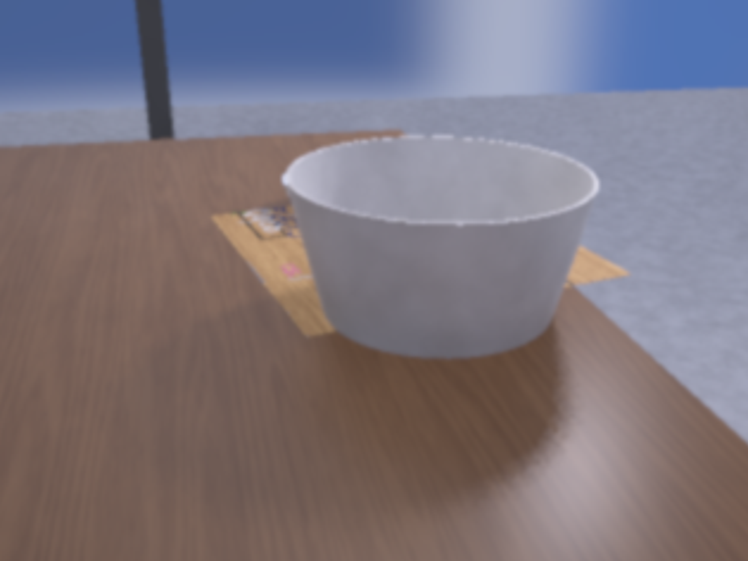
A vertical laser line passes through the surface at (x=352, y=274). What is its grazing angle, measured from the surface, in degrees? 13°.
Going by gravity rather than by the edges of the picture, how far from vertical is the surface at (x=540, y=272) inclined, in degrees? 13°.
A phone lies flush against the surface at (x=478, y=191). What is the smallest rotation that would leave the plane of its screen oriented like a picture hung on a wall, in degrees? 13°.
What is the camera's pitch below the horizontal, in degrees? 23°.
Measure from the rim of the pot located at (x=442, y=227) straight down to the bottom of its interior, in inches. 4.4 in.
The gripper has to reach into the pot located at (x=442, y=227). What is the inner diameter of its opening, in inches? 9.7 in.
